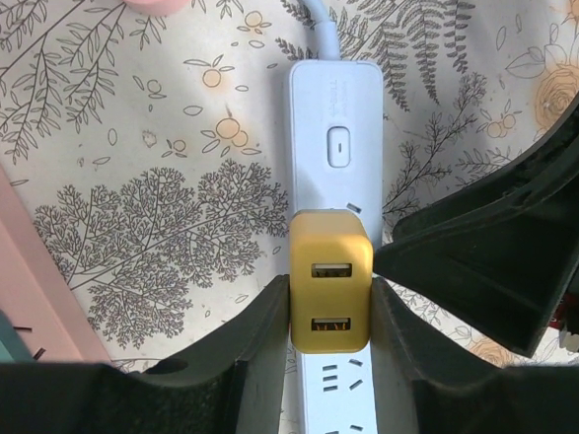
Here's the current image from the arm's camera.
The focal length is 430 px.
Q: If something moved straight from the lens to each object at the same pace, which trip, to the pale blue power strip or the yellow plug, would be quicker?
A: The yellow plug
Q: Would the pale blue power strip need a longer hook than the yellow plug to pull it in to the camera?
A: Yes
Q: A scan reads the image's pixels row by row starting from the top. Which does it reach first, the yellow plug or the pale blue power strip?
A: The pale blue power strip
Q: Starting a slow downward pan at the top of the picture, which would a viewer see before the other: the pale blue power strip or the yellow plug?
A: The pale blue power strip
